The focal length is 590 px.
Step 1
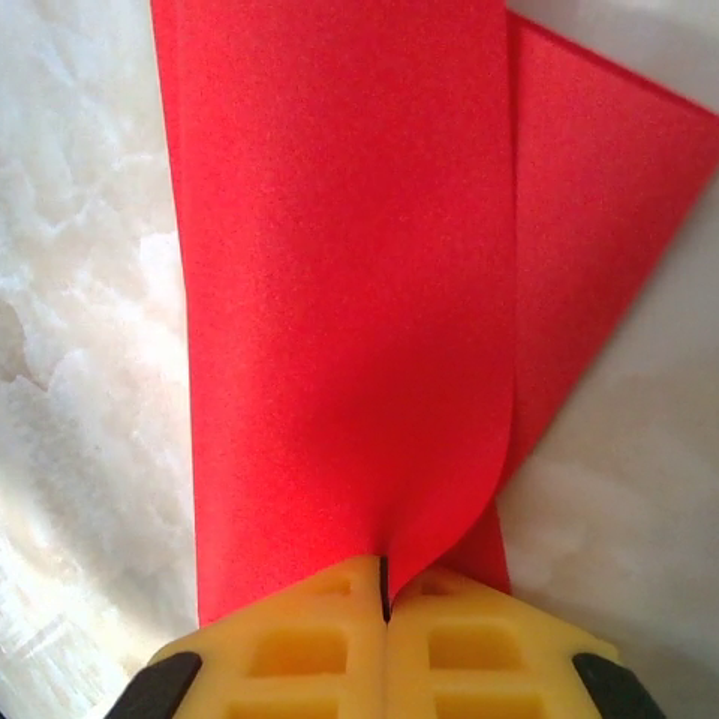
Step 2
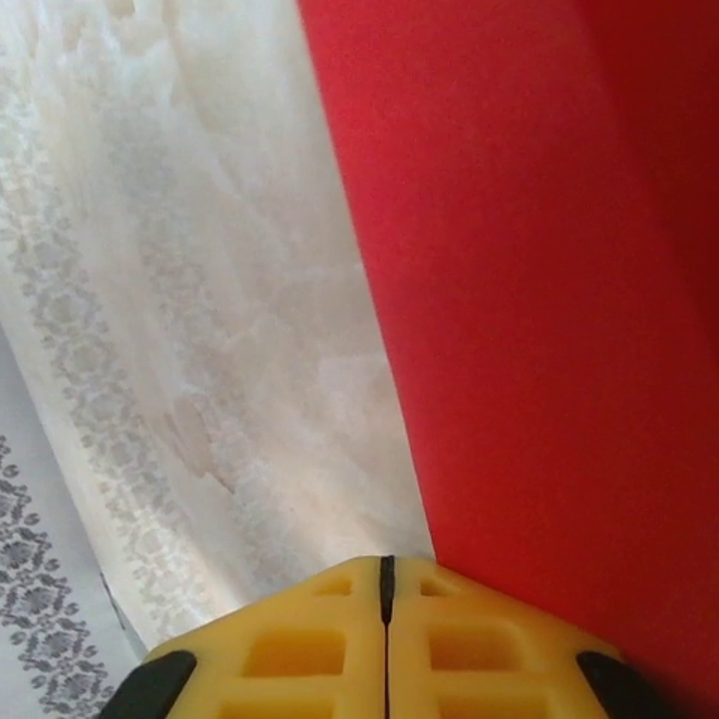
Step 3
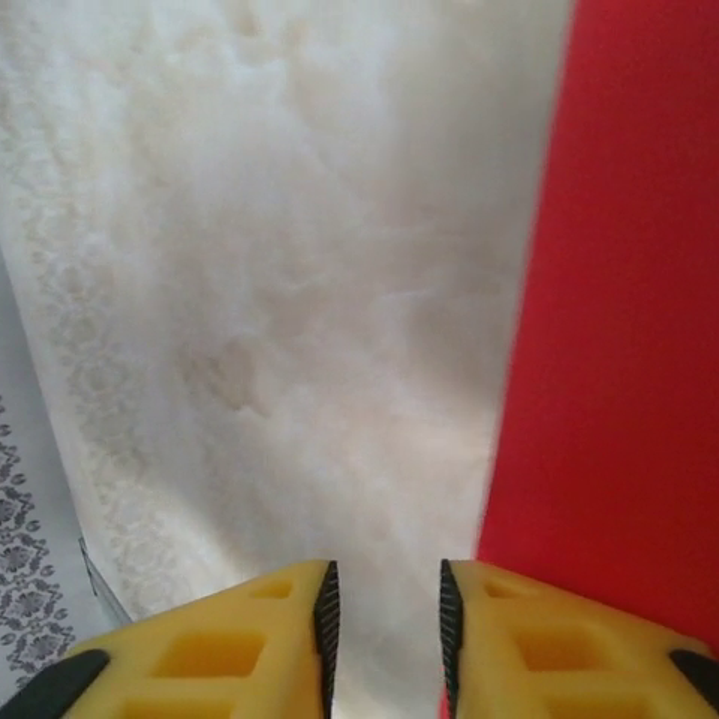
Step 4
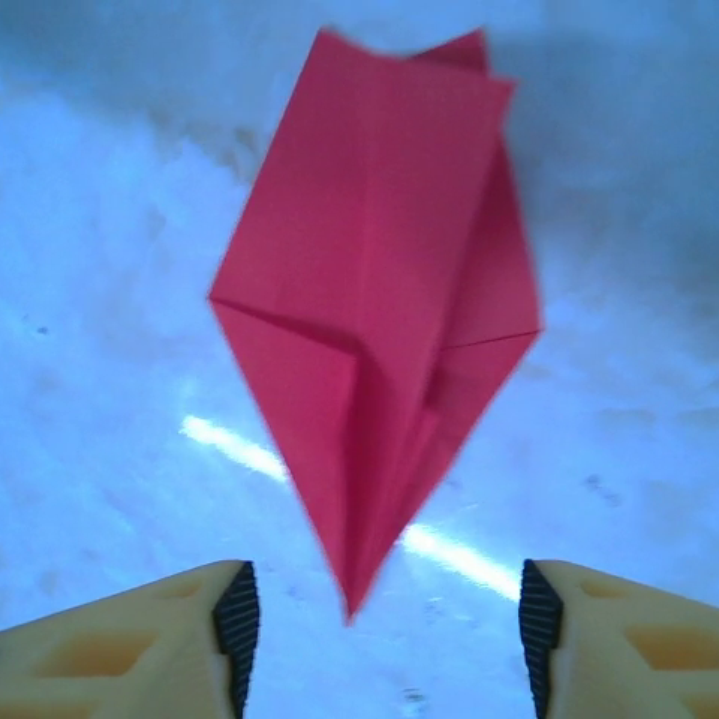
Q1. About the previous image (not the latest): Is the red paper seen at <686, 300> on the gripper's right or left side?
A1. Right

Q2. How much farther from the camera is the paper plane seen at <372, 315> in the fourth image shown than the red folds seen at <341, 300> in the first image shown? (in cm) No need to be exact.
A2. 13 centimetres

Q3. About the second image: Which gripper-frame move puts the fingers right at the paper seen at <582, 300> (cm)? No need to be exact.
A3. Right 2 centimetres, then up 5 centimetres, then back 2 centimetres

